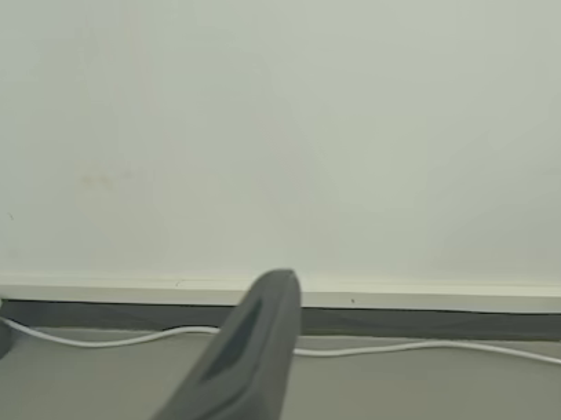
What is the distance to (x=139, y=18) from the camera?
0.646 metres

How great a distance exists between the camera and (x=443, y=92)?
1.927ft

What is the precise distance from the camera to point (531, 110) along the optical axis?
0.568 metres

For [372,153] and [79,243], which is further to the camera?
[79,243]

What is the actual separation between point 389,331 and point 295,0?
1.250 feet

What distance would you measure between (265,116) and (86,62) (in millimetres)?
176

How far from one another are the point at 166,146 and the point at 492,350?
1.328 feet

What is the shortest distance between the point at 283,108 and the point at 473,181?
19.2 cm

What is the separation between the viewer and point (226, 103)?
2.201 ft

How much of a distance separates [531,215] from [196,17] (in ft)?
1.174

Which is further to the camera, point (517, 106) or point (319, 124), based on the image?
point (319, 124)

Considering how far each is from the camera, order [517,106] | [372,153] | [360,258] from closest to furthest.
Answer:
1. [517,106]
2. [372,153]
3. [360,258]

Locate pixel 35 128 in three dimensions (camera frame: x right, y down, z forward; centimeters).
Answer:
(-24.8, -8.4, 76.9)

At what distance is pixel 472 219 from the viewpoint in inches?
25.91

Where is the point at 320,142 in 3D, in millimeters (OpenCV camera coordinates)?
(38, -66, 661)

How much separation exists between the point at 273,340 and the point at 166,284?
0.766m

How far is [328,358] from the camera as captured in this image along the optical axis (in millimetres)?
775

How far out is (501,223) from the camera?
25.54 inches

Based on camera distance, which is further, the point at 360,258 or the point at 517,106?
the point at 360,258

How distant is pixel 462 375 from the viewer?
702 millimetres

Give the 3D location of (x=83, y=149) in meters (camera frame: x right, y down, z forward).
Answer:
(-0.200, -0.063, 0.765)

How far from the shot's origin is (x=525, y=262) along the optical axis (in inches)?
26.30

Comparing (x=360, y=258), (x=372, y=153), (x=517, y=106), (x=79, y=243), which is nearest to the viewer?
(x=517, y=106)
